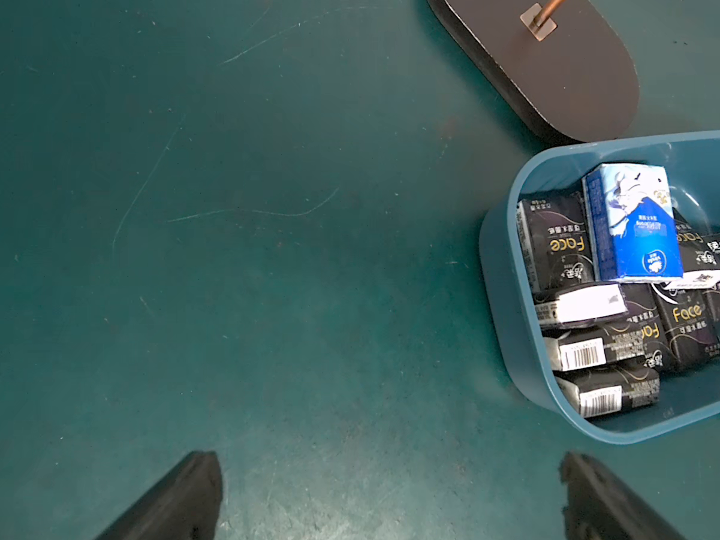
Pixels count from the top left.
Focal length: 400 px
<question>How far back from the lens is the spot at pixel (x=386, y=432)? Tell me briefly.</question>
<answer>Depth: 0.251 metres.</answer>
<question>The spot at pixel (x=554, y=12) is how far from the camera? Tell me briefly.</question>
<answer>Estimated at 0.305 metres.</answer>
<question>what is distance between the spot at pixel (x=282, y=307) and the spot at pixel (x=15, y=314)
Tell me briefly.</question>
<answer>Straight line: 0.138 metres.</answer>
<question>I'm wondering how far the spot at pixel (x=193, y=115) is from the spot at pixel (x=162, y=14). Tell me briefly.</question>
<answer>Estimated: 0.070 metres.</answer>
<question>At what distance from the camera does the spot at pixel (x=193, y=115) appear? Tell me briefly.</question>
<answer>It's about 0.263 metres away.</answer>
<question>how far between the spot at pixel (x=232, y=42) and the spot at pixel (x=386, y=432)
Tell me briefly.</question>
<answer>~0.260 metres</answer>
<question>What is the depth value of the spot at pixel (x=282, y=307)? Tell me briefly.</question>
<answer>It's about 0.253 metres away.</answer>
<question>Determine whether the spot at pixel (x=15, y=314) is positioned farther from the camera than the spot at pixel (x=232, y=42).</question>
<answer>Nope.</answer>
